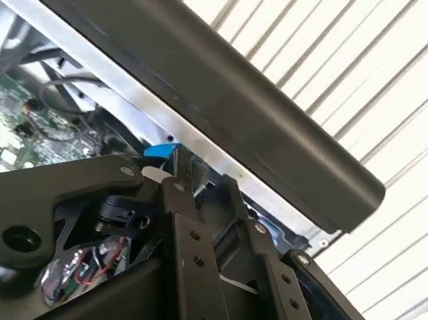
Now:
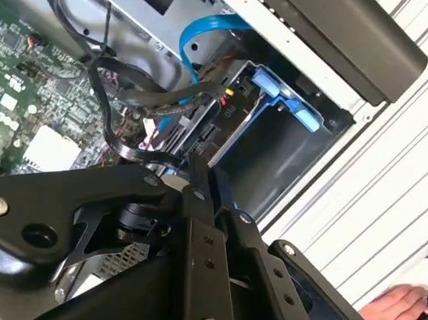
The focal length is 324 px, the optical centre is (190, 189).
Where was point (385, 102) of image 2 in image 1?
[340, 231]
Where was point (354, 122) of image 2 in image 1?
[310, 246]
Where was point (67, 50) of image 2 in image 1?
[62, 114]
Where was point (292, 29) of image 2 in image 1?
[244, 165]
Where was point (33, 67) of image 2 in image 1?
[31, 128]
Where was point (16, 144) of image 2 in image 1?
hidden
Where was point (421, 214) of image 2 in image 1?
[415, 276]
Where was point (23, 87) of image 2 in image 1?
[22, 144]
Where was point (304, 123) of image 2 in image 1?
hidden
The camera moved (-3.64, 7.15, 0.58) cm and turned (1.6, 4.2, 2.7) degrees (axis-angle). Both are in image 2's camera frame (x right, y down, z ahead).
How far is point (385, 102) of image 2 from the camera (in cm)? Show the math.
Same point in image 1: (340, 231)
Lens distortion: small
Corrected for the turn = (340, 231) rotated by (-1.6, -4.2, -2.7) degrees = (314, 232)
Disparity in y = 232 − 102 = 130 px
Pixels from centre = 232 − 189 = 43 px
Depth = (focal length × move down − pixels from centre × move ahead) / disparity = (324 × 7.15 − 43 × 0.58) / 130 = (2316.6 − 24.94) / 130 = 2291.66 / 130 = 17.6 cm
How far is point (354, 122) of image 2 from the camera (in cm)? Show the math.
Same point in image 1: (310, 246)
Lens distortion: small
Corrected for the turn = (310, 246) rotated by (-1.6, -4.2, -2.7) degrees = (287, 249)
Disparity in y = 249 − 122 = 127 px
Pixels from centre = 249 − 189 = 60 px
Depth = (focal length × move down − pixels from centre × move ahead) / disparity = (324 × 7.15 − 60 × 0.58) / 127 = (2316.6 − 34.8) / 127 = 2281.8 / 127 = 18.0 cm
